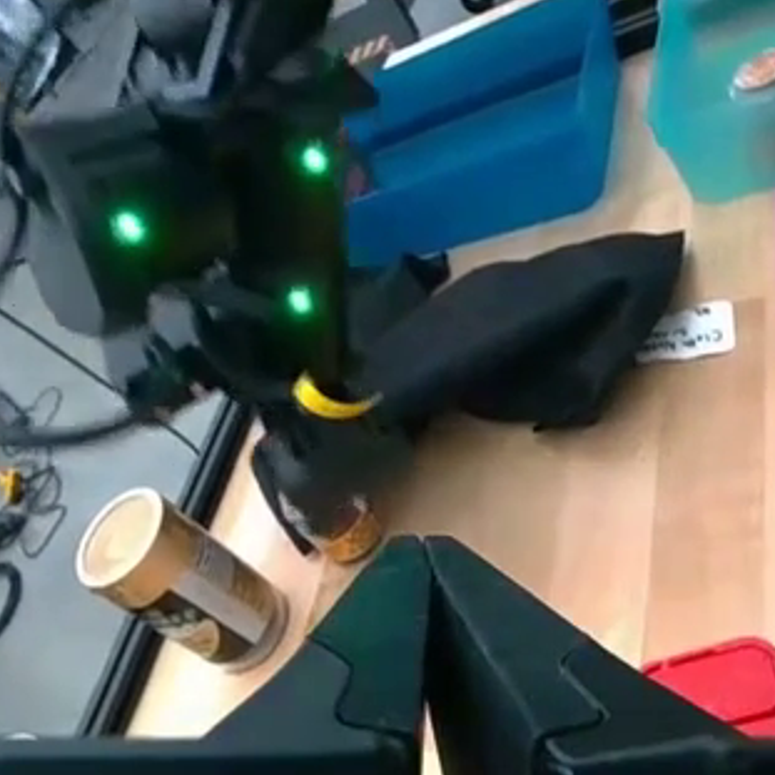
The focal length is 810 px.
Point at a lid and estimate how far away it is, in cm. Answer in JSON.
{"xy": [120, 534], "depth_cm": 41.5}
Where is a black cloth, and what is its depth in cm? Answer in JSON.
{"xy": [514, 347], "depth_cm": 43.4}
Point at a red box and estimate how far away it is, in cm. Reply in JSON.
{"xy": [728, 676], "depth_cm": 24.3}
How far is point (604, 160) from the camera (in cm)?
54.1
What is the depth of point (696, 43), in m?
0.551
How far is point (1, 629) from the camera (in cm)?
224.5
